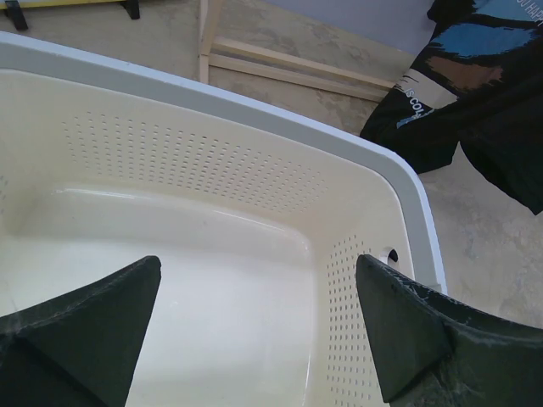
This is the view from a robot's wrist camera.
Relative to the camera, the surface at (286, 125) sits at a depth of 27.0 centimeters.
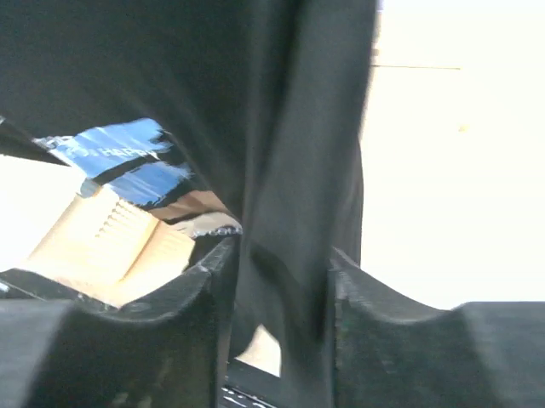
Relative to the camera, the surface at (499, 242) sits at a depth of 45.9 centimeters.
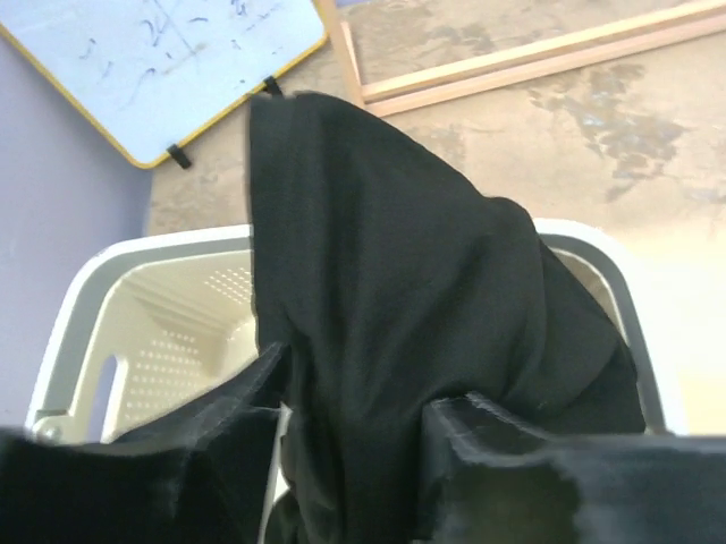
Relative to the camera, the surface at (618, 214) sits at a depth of 44.5 centimeters.
